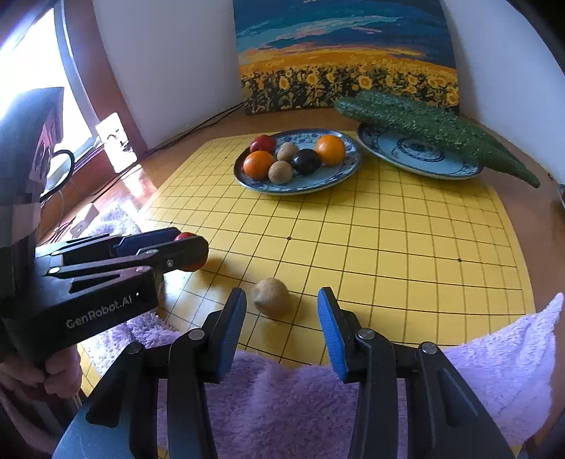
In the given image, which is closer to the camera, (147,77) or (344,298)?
(344,298)

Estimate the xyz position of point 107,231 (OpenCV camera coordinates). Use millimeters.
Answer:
(-242, -8, 227)

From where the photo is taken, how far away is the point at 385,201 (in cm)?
18.3

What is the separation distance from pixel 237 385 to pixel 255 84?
0.526 m

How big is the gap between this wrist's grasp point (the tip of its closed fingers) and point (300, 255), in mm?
43

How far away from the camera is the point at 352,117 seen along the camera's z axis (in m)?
0.252

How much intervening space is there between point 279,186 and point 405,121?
6.79 inches

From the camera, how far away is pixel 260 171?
21.7 centimetres

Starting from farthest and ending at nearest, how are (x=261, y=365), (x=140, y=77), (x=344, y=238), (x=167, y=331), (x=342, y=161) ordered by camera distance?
(x=140, y=77) → (x=342, y=161) → (x=344, y=238) → (x=167, y=331) → (x=261, y=365)

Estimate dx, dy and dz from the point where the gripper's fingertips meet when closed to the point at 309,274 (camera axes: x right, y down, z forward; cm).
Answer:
(1.7, -1.0, 2.2)

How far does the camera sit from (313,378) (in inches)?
3.46

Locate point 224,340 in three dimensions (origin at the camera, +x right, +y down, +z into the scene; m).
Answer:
(-0.023, 0.041, 0.076)

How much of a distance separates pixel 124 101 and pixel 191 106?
0.643ft

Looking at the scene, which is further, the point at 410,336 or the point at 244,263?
the point at 244,263

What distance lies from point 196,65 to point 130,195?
0.378 metres

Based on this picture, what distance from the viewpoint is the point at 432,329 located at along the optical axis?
0.104 metres

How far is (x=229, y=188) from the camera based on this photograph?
0.799 ft

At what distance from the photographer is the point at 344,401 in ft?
0.256

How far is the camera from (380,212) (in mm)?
176

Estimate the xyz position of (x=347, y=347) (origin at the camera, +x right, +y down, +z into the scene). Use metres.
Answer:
(0.024, 0.041, 0.071)

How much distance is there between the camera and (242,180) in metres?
0.220

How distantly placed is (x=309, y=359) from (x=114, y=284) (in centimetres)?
10.9

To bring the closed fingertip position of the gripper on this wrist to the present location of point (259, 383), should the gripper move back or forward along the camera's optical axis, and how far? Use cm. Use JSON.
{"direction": "back", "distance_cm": 3.9}

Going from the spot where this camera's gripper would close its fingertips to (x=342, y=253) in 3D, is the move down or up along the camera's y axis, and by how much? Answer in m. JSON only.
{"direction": "up", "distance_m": 0.024}

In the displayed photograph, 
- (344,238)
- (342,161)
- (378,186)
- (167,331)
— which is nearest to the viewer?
(167,331)

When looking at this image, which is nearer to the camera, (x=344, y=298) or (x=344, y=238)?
(x=344, y=298)

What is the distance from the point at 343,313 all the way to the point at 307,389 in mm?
41
